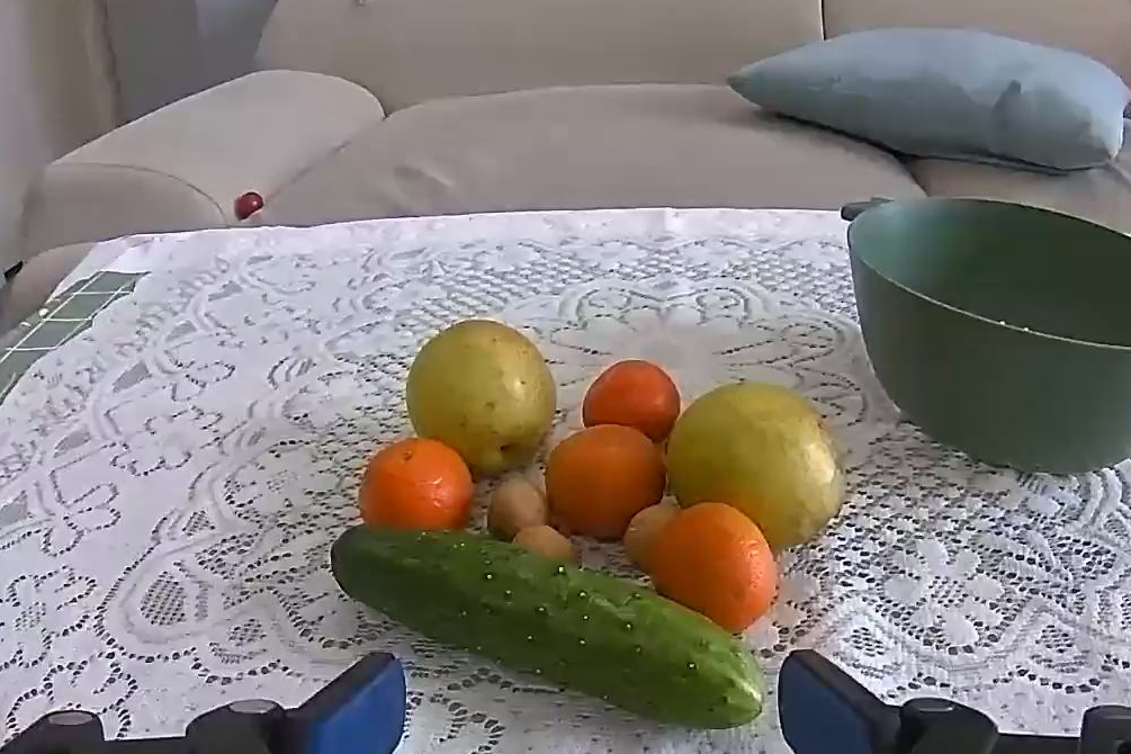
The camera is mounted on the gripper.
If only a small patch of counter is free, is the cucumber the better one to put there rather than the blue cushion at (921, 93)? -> yes
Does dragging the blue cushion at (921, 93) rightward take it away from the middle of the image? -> yes
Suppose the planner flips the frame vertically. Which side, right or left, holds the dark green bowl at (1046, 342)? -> right
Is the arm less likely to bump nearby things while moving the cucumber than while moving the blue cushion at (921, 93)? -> yes
